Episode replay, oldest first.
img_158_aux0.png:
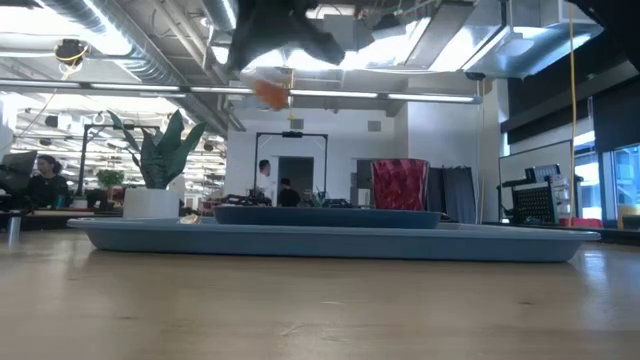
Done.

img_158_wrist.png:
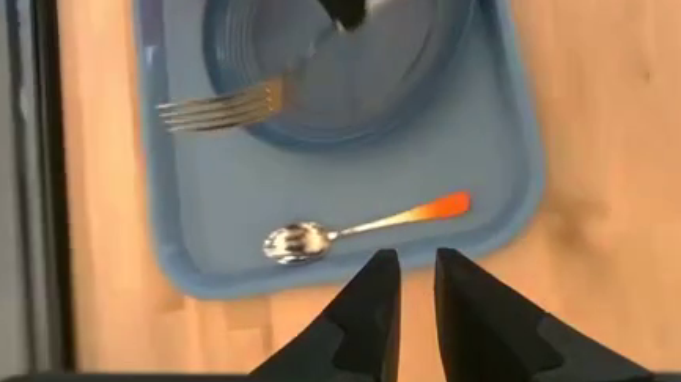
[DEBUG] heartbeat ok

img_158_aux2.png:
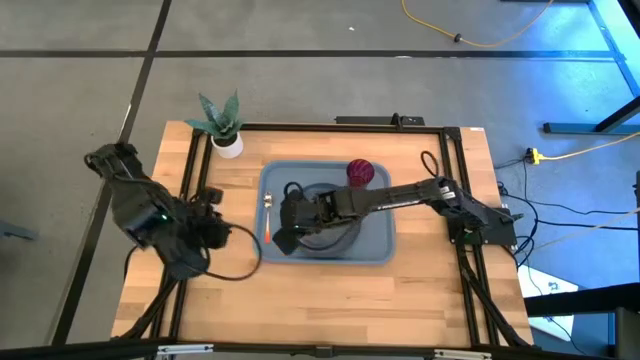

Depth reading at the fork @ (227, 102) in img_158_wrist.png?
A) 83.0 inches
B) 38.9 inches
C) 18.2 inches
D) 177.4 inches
C) 18.2 inches
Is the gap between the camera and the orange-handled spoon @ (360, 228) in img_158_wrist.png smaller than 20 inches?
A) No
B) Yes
B) Yes
